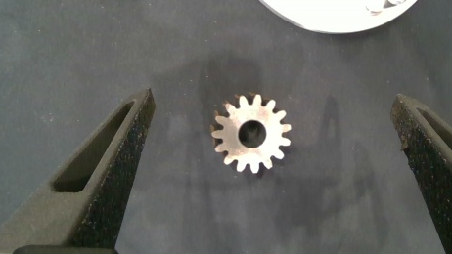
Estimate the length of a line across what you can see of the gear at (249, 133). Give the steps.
Real size ~ 3.8 cm
Edges: (212, 133), (282, 133)
Apparent size = 282 - 212 = 70 px
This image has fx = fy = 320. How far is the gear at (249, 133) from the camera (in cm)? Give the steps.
Depth = focal length * real size / apparent size = 320 * 3.8 / 70 = 17.4 cm
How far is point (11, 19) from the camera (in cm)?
16.4
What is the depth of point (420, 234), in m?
0.222
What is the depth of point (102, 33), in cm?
17.2
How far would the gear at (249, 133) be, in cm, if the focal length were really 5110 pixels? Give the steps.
Depth = focal length * real size / apparent size = 5110 * 3.8 / 70 = 277.4 cm
